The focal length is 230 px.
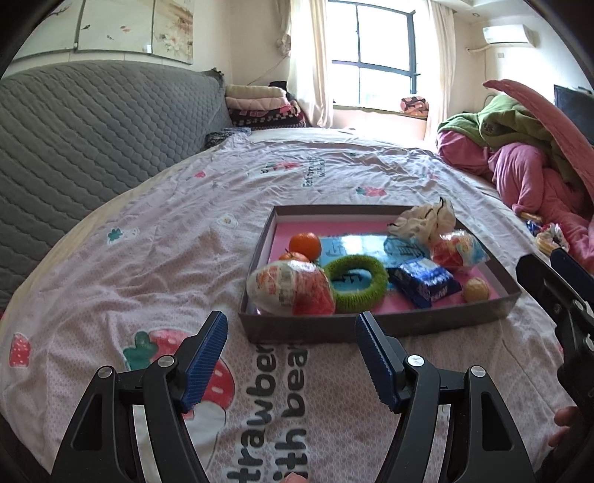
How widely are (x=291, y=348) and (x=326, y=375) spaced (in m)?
0.038

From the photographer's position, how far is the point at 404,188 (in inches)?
19.68

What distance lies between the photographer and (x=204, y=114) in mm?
1133

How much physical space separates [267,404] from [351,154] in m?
0.755

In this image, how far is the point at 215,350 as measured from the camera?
95 millimetres

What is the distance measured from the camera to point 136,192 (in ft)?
1.786

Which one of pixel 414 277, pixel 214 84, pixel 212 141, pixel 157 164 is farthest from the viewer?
pixel 214 84

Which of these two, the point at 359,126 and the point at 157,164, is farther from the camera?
the point at 359,126

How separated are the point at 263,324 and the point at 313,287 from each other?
51 mm

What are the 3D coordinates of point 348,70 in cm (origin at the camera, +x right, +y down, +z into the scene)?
(81.0, -271.2, 250.2)

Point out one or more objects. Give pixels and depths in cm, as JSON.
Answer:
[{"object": "red-and-white wrapped snack", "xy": [291, 288], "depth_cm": 17.9}, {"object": "printed bedsheet", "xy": [149, 261], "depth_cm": 28.3}]

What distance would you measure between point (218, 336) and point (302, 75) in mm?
2801

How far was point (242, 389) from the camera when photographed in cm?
15.0

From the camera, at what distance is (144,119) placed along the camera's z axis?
2.138 feet

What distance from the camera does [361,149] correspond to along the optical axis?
0.791 meters

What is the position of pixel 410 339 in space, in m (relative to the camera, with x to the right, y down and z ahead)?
(0.104, 0.076, 0.176)

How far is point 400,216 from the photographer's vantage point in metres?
0.333

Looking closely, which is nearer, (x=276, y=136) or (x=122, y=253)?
(x=122, y=253)
